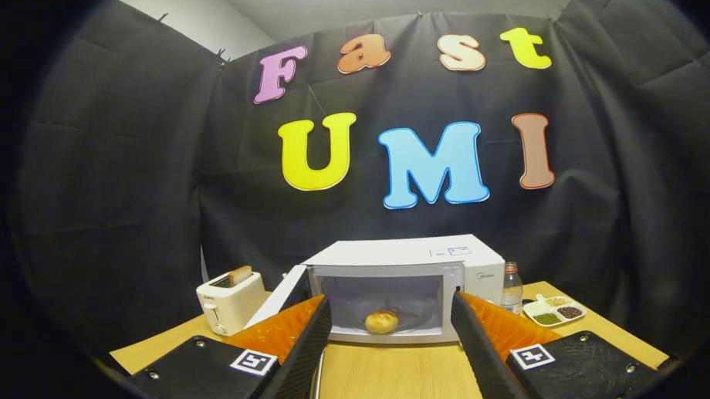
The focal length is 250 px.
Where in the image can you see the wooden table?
[375, 389]

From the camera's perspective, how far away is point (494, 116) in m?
0.73

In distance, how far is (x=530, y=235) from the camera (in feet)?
2.23

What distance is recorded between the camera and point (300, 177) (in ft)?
3.00

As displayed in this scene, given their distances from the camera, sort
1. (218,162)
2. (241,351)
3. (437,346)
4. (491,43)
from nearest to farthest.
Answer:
(241,351) → (437,346) → (491,43) → (218,162)

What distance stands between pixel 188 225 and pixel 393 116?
3.239 ft

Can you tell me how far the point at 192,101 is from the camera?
0.95 meters

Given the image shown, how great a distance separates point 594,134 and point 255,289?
123.6 cm

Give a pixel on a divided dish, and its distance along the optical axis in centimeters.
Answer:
(554, 311), 43.4 centimeters

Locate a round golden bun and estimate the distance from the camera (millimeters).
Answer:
[381, 321], 485 millimeters

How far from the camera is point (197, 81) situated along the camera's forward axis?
0.97 metres

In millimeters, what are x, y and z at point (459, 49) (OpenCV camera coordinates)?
(391, -691, 775)

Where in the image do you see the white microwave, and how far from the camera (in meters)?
(406, 273), 0.425 meters

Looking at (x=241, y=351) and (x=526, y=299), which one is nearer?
(x=241, y=351)

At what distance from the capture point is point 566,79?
1.977ft

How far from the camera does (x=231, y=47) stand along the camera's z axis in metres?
1.66

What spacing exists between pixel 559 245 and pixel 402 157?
25.78 inches

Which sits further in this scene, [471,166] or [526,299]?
[471,166]

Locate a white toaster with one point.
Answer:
(228, 302)

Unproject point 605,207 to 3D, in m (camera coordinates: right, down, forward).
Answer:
(0.823, 0.035, 0.527)

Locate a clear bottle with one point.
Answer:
[511, 289]

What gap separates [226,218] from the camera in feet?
3.22

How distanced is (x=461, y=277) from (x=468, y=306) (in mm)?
323
